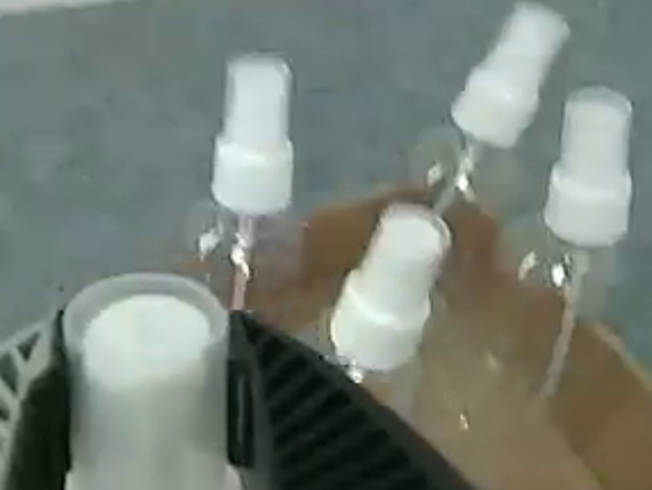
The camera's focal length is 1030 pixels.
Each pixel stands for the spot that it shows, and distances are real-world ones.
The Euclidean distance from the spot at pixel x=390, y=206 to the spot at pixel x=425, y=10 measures 5.8 inches.
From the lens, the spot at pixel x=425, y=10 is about 19.4 inches away.
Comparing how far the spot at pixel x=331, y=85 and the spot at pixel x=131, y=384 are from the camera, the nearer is the spot at pixel x=131, y=384.
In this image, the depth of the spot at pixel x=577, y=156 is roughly 10.9 inches.
